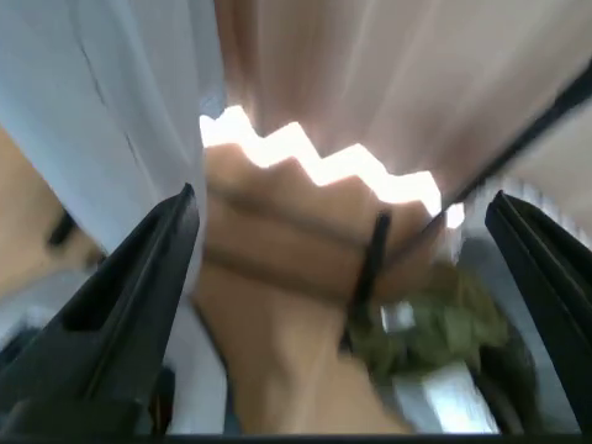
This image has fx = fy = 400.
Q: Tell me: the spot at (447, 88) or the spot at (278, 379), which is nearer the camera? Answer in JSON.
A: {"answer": "spot at (447, 88)"}
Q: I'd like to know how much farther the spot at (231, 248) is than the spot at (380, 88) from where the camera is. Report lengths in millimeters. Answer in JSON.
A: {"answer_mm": 253}
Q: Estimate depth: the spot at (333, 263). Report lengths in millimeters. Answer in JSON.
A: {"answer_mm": 1025}
